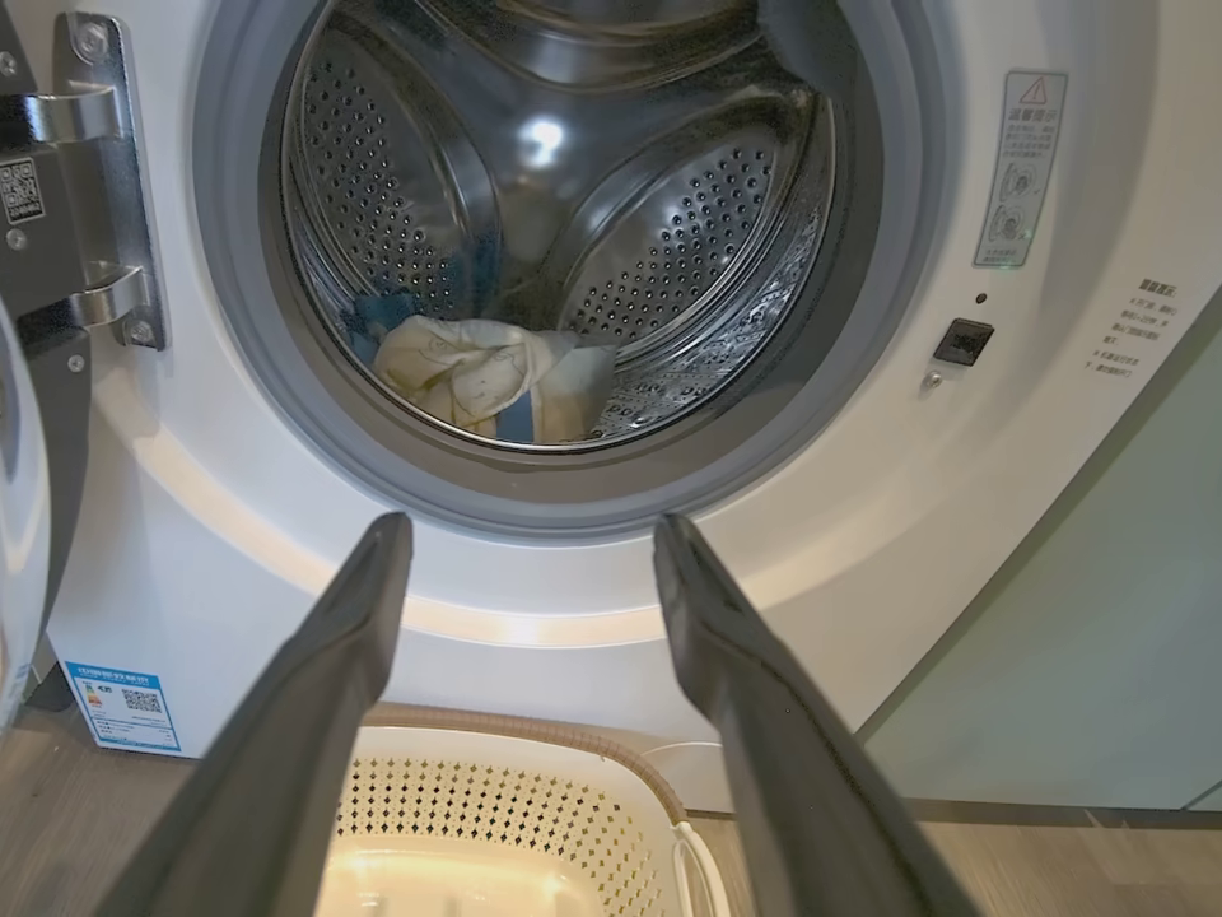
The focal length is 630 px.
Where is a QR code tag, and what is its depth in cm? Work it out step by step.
Location: (18, 190)
Endpoints: (12, 159), (27, 221)
Span in the image = √((27 - 12)² + (221 - 159)²) = 64 px
Real span ≈ 2.0 cm
Distance = focal length · real span / span in the image = 630 · 2.0 / 64 = 19.7 cm
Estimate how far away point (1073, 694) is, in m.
0.436
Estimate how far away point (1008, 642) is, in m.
0.399
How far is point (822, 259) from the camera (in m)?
0.305
